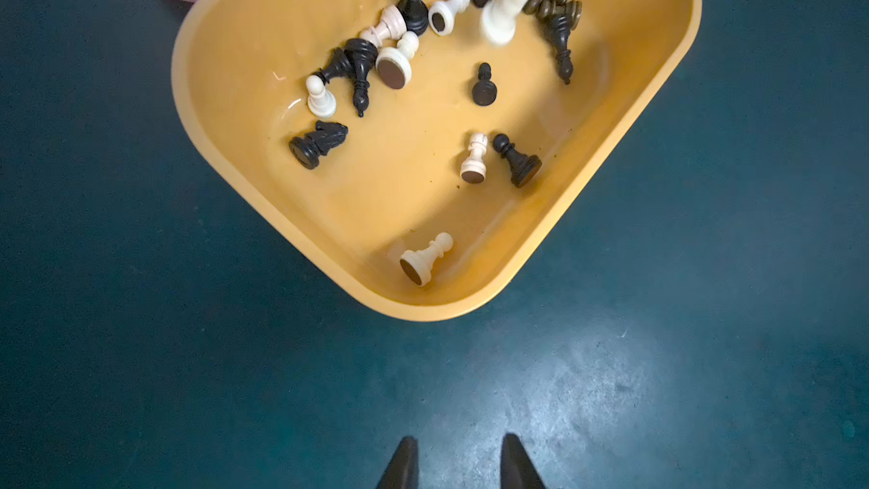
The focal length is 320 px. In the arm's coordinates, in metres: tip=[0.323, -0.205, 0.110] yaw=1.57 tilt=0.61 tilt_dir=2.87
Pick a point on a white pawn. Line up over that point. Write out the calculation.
White pawn: at (416, 259)
Spot straight below the gripper: (429, 389)
Error right in the picture ~ -0.009 m
Error up in the picture ~ 0.068 m
Picture right, in the arm's axes = (cos(yaw), sin(yaw)) = (cos(1.57), sin(1.57)) = (0.001, 1.000)
Picture up, in the arm's axes = (-sin(yaw), cos(yaw)) = (-1.000, 0.001)
Move = error right * picture right + error up * picture up = -0.009 * (0.001, 1.000) + 0.068 * (-1.000, 0.001) = (-0.068, -0.009) m
Goal = tip + move = (0.323, -0.205) + (-0.068, -0.009) = (0.255, -0.214) m
Length of the move = sqrt((-0.068)**2 + (-0.009)**2) = 0.069 m
Lined up already (within 0.02 m)? 0.069 >= 0.02, so no
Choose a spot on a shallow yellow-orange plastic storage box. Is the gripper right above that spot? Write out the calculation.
Shallow yellow-orange plastic storage box: at (387, 193)
Spot straight below the gripper: (429, 389)
Error right in the picture ~ -0.026 m
Error up in the picture ~ 0.108 m
Picture right, in the arm's axes = (cos(yaw), sin(yaw)) = (cos(1.57), sin(1.57)) = (0.001, 1.000)
Picture up, in the arm's axes = (-sin(yaw), cos(yaw)) = (-1.000, 0.001)
Move = error right * picture right + error up * picture up = -0.026 * (0.001, 1.000) + 0.108 * (-1.000, 0.001) = (-0.108, -0.026) m
Goal = tip + move = (0.323, -0.205) + (-0.108, -0.026) = (0.215, -0.231) m
Length of the move = sqrt((-0.108)**2 + (-0.026)**2) = 0.111 m
Lined up (within 0.02 m)? 0.111 >= 0.02, so no
